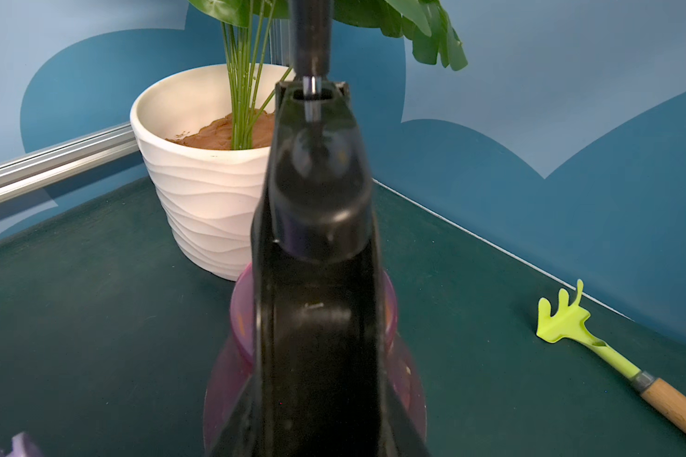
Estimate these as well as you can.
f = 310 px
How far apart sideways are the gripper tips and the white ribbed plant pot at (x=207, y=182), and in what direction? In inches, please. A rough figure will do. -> 3 inches to the left
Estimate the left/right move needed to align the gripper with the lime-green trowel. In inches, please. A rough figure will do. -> 10 inches to the right
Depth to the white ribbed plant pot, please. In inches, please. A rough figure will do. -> 9 inches
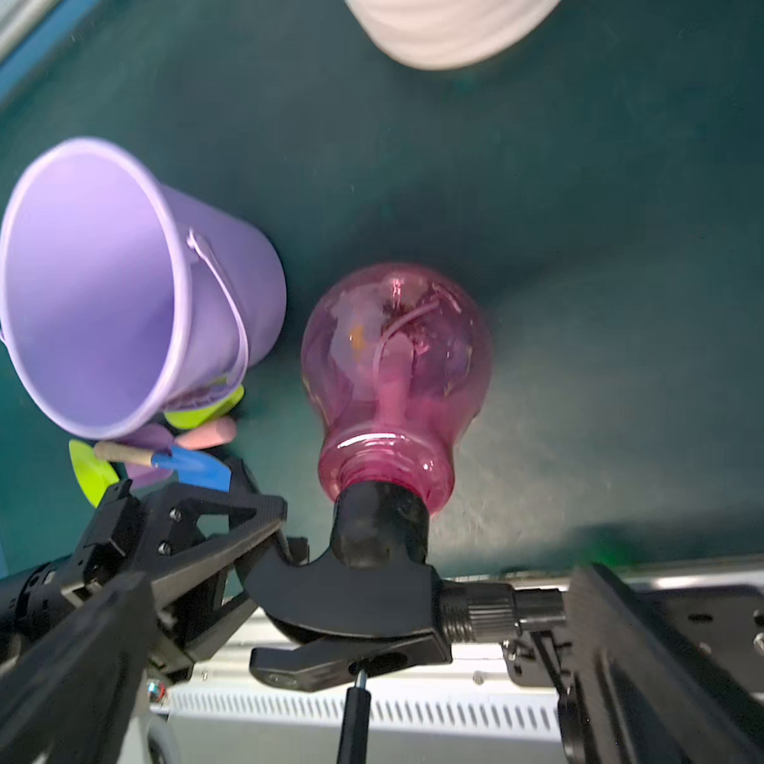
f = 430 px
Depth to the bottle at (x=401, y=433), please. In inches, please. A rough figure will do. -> 9 inches
